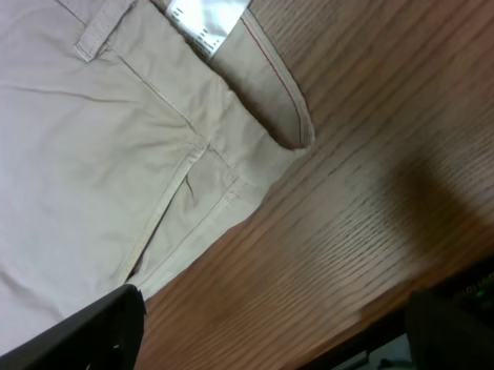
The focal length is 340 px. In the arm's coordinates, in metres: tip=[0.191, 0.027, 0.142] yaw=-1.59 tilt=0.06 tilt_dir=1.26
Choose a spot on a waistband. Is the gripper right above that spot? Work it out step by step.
Waistband: at (141, 37)
Spot straight below the gripper: (289, 141)
Error right in the image: about -0.095 m
Error up in the image: about 0.066 m
Image right, in the arm's axes = (cos(yaw), sin(yaw)) = (cos(-1.59), sin(-1.59)) = (-0.019, -1.000)
Image up, in the arm's axes = (-sin(yaw), cos(yaw)) = (1.000, -0.019)
Move = error right * image right + error up * image up = -0.095 * (-0.019, -1.000) + 0.066 * (1.000, -0.019) = (0.068, 0.094) m
New position = tip + move = (0.191, 0.027) + (0.068, 0.094) = (0.259, 0.121) m
Length of the move = sqrt(0.068^2 + 0.094^2) = 0.116 m
Lined up (within 0.02 m)? 0.116 >= 0.02, so no
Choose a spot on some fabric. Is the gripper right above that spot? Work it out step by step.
Fabric: at (112, 159)
Spot straight below the gripper: (289, 141)
Error right in the image: about -0.130 m
Error up in the image: about -0.017 m
Image right, in the arm's axes = (cos(yaw), sin(yaw)) = (cos(-1.59), sin(-1.59)) = (-0.019, -1.000)
Image up, in the arm's axes = (-sin(yaw), cos(yaw)) = (1.000, -0.019)
Move = error right * image right + error up * image up = -0.130 * (-0.019, -1.000) + (-0.017) * (1.000, -0.019) = (-0.015, 0.130) m
New position = tip + move = (0.191, 0.027) + (-0.015, 0.130) = (0.176, 0.157) m
Length of the move = sqrt((-0.015)^2 + 0.130^2) = 0.131 m
Lined up (within 0.02 m)? 0.131 >= 0.02, so no
